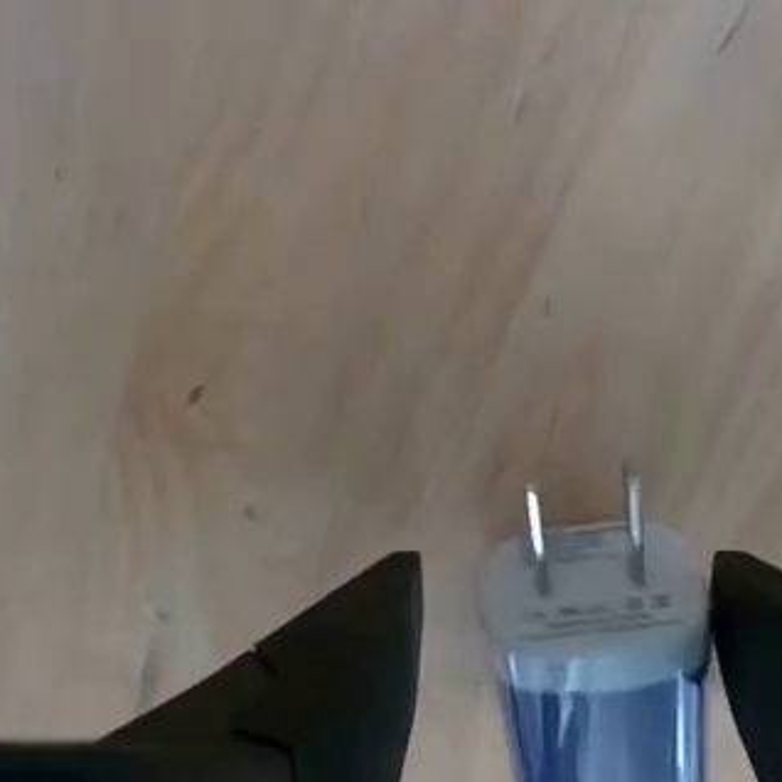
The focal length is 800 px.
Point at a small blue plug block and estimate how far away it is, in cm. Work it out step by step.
Location: (603, 677)
Opposite edges: (500, 674), (709, 641)
Apparent size = sqrt((709 - 500)^2 + (674 - 641)^2) = 212 px
Actual size ≈ 2.7 cm
Depth = focal length * actual size / apparent size = 800 * 2.7 / 212 = 10.2 cm
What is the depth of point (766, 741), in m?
0.089
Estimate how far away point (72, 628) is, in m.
0.125
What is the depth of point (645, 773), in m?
0.102
